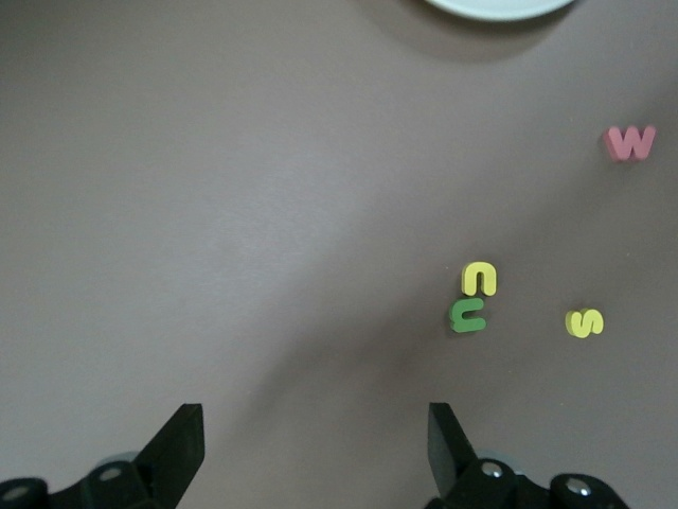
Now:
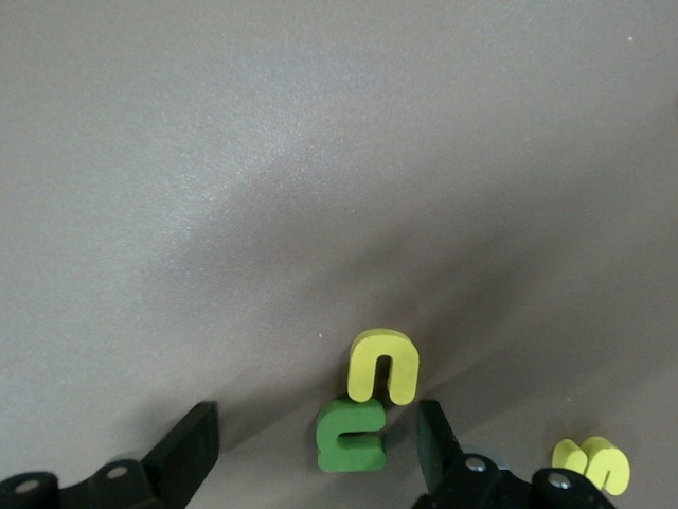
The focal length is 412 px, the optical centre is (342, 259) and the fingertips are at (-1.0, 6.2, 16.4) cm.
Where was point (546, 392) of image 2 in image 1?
[557, 287]
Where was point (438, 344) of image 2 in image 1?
[503, 266]
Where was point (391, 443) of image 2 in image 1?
[486, 317]
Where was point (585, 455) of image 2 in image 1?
[580, 314]
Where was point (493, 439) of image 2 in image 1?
[535, 313]
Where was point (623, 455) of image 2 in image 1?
[599, 312]
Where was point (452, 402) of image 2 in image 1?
[513, 296]
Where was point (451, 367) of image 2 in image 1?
[511, 277]
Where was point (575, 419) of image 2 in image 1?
[573, 299]
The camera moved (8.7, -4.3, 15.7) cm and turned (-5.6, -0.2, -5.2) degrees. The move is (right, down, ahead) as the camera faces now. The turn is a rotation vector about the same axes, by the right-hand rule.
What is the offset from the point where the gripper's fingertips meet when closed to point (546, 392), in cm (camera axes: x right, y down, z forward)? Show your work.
In image 1: (557, 287)
Lens distortion: small
Corrected for the turn = (557, 287) rotated by (5.6, 0.2, 5.2) degrees = (556, 266)
Shift in y = 266 − 392 = -126 px
Pixels from centre = 266 − 259 = 7 px
Depth = (focal length × move down − pixels from centre × move ahead) / shift = (412 × (-4.3) − 7 × 15.7) / (-126) = (-1771.6 − 109.9) / (-126) = -1881.5 / (-126) = 14.9 cm
Right of the camera ≈ 7.5 cm
Down from the camera ≈ 4.9 cm
From the fingertips = (right, down, depth) − fingertips = (7.5, 4.9, 14.9) − (-1.0, 6.2, 16.4) = (8.5, -1.3, -1.5) cm
Between the fingers? no
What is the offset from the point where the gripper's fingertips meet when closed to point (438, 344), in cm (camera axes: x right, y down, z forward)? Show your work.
In image 1: (503, 266)
Lens distortion: small
Corrected for the turn = (503, 266) rotated by (5.6, 0.2, 5.2) degrees = (505, 240)
Shift in y = 240 − 344 = -104 px
Pixels from centre = 240 − 259 = -19 px
Depth = (focal length × move down − pixels from centre × move ahead) / shift = (412 × (-4.3) − (-19) × 15.7) / (-104) = (-1771.6 − (-298.3)) / (-104) = -1473.3 / (-104) = 14.2 cm
Right of the camera = (x − centre x) × depth / focal length = (438 − 342) × 14.2 / 412 = 3.3 cm
Down from the camera = (y − centre y) × depth / focal length = (344 − 259) × 14.2 / 412 = 2.9 cm
From the fingertips = (right, down, depth) − fingertips = (3.3, 2.9, 14.2) − (-1.0, 6.2, 16.4) = (4.3, -3.3, -2.2) cm
Between the fingers? no
